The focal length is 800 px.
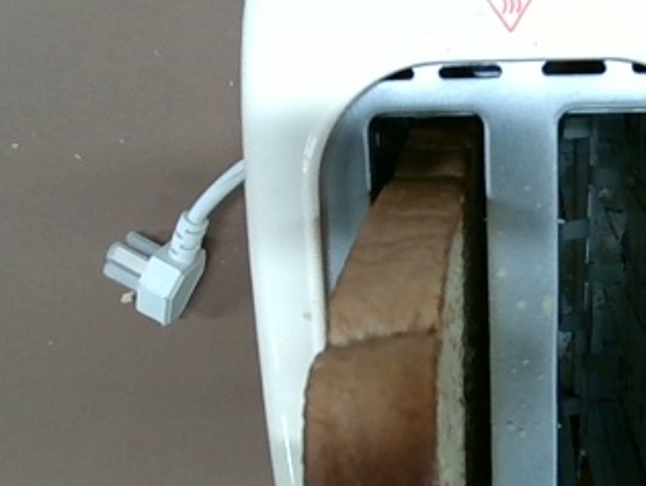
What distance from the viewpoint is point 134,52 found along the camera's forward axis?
350 millimetres

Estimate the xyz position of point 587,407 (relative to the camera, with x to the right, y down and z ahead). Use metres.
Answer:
(0.069, 0.043, 0.201)

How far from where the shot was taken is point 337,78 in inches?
6.70

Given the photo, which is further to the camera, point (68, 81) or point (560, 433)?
point (68, 81)

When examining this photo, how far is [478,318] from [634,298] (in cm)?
4.0

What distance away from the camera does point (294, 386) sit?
19.2cm

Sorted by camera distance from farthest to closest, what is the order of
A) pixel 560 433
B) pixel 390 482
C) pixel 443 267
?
1. pixel 560 433
2. pixel 443 267
3. pixel 390 482

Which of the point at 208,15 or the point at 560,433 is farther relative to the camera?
the point at 208,15

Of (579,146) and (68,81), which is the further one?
(68,81)

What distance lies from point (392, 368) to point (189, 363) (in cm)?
27.6

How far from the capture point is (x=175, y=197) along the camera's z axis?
0.363 meters

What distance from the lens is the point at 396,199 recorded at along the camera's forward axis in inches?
6.60

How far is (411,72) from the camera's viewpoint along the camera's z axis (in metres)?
0.170

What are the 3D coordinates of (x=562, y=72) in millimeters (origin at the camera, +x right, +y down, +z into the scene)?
(51, -36, 164)

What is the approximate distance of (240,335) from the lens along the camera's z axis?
0.373 metres

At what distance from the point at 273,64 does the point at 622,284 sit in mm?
101

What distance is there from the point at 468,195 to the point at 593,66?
0.039 meters

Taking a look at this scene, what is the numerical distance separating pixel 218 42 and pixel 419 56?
0.192 meters

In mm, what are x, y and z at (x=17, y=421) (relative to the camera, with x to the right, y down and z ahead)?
(-147, 87, 412)

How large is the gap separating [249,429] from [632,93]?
27.3 centimetres

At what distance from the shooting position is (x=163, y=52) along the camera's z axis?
34.7 centimetres

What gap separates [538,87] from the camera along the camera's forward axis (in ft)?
0.542

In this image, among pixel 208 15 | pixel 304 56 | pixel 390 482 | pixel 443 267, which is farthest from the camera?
pixel 208 15
